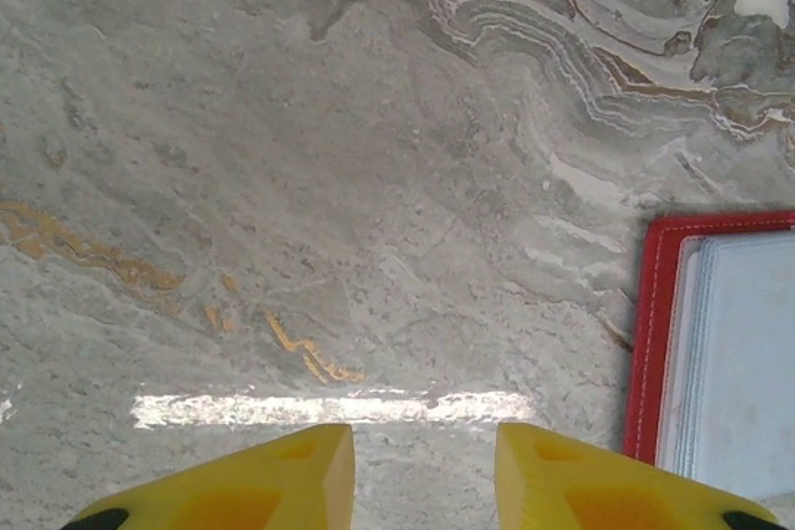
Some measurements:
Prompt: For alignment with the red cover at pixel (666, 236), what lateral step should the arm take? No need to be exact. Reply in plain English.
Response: My estimate is 0.07m right.

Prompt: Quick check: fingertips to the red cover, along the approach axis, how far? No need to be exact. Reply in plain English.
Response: Around 0.09m forward.

